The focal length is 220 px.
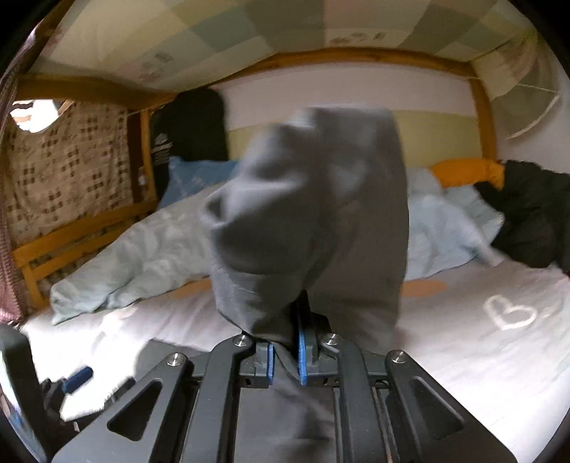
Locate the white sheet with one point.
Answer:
(463, 356)

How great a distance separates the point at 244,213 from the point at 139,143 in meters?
1.438

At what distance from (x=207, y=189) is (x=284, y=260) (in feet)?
2.530

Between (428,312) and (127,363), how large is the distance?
580 mm

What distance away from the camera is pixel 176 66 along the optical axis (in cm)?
59.6

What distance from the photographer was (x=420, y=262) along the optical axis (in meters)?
0.468

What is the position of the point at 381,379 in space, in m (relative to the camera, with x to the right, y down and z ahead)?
(0.033, 0.049, 0.059)

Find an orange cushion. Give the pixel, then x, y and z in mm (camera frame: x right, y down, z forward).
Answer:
(467,171), at (830, -312, 702)

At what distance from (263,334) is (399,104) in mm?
1210

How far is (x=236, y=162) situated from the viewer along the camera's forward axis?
1049 millimetres

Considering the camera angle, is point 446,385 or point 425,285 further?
point 425,285

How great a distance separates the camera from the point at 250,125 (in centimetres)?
101.2

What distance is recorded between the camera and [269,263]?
2.96 inches

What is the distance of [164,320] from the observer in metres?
0.427

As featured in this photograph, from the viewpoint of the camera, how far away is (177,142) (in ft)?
3.345

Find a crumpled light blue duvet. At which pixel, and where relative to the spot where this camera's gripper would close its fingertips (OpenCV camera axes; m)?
[143,249], offset (-0.482, -0.003, 0.502)

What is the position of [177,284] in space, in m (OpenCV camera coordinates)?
(-0.316, 0.130, 0.582)

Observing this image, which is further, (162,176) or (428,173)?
(162,176)

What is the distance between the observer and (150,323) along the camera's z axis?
1.343 feet

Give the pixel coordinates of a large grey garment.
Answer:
(310, 214)

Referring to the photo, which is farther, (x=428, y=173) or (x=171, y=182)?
(x=171, y=182)
